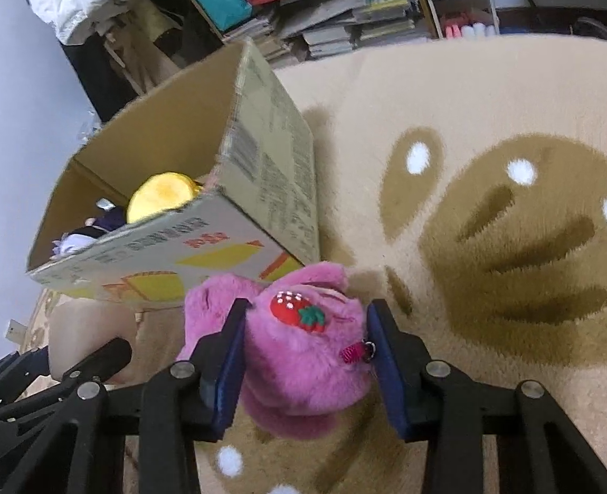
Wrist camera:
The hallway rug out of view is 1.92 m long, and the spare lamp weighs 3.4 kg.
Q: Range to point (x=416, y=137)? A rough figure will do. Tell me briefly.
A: About 23 cm from the camera.
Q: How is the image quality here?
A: The scene is evenly lit and fairly clear, though fine details look a bit soft and grainy.
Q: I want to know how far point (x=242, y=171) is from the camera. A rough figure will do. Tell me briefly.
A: I'd say 15 cm.
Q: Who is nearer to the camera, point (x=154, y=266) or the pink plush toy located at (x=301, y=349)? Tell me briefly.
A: I'd say the pink plush toy located at (x=301, y=349).
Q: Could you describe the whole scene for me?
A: Black gripper fingers with blue inner pads are around a fuzzy pink plush toy that has a red strawberry patch with a green top. Behind it, an open cardboard box holding a round yellow item and something dark purple and white sits on a tan, brown and white patterned blanket. Stacks of papers or books and other clutter fill the background.
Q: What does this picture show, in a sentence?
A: A gripper is at a pink plush toy beside an open cardboard box on a tan and brown fuzzy blanket.
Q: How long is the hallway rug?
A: The hallway rug is 1.92 m long.
